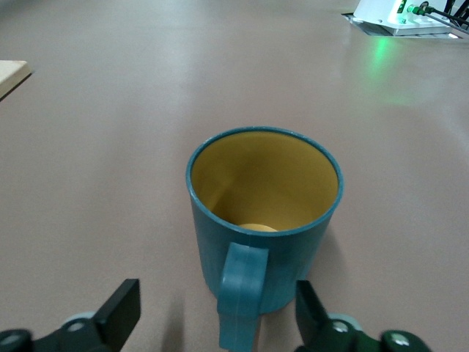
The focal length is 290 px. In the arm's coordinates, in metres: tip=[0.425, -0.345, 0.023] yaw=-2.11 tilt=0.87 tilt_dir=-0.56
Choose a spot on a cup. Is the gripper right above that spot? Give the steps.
Cup: pixel (264, 213)
Spot straight below the gripper: (219, 286)
Error right in the picture ≈ 0.031 m
Error up in the picture ≈ 0.063 m
Picture right, in the arm's axes = (cos(yaw), sin(yaw)) = (cos(-2.11), sin(-2.11)) = (-0.513, -0.858)
Picture up, in the arm's axes = (-sin(yaw), cos(yaw)) = (0.858, -0.513)
Move = error right · picture right + error up · picture up = 0.031 · (-0.513, -0.858) + 0.063 · (0.858, -0.513) = (0.038, -0.059) m
New position = tip + move = (0.425, -0.345) + (0.038, -0.059) = (0.463, -0.404) m
Length of the move = √(0.038² + (-0.059)²) = 0.070 m
Lined up (within 0.02 m)? 0.070 ≥ 0.02, so no
